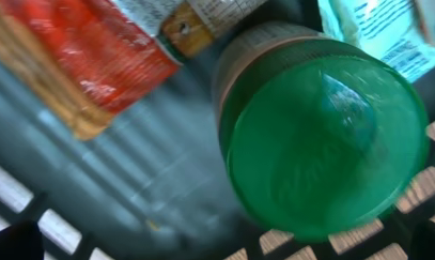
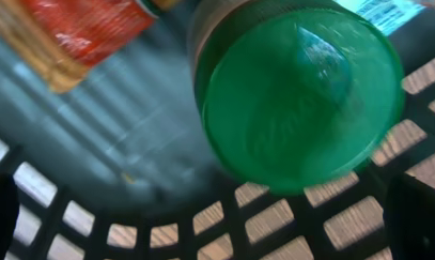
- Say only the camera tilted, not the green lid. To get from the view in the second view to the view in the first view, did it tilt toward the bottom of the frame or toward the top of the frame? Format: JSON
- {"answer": "toward the top of the frame"}
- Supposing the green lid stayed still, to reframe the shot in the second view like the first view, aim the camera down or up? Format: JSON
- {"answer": "up"}
